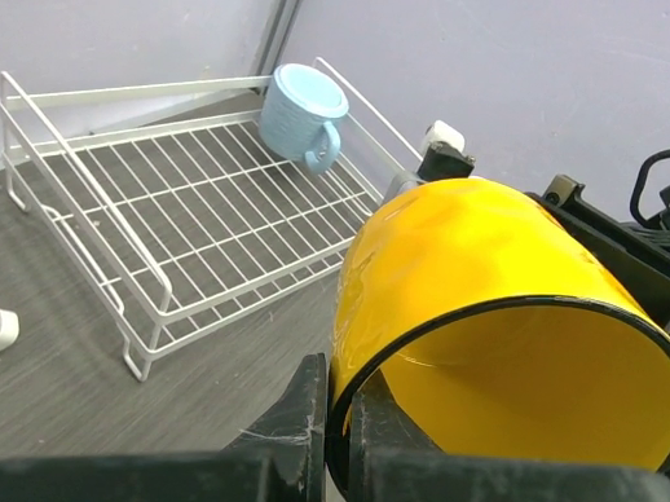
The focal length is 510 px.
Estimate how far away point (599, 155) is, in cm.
67.7
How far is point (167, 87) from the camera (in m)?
0.59
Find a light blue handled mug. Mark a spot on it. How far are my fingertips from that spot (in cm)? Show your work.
Where the fingertips would meet: pixel (336, 370), depth ≈ 14.9 cm
Light blue handled mug: pixel (305, 104), depth ≈ 62.3 cm
Forward = object depth - fingertip depth = 62.3 - 14.9 = 47.4 cm
Right of the fingertips ≈ -4.5 cm
Down from the fingertips ≈ -27.4 cm
Total distance = √(forward² + right² + down²) = √(47.4² + (-4.5)² + (-27.4)²) = 54.9 cm
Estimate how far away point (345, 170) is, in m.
0.80
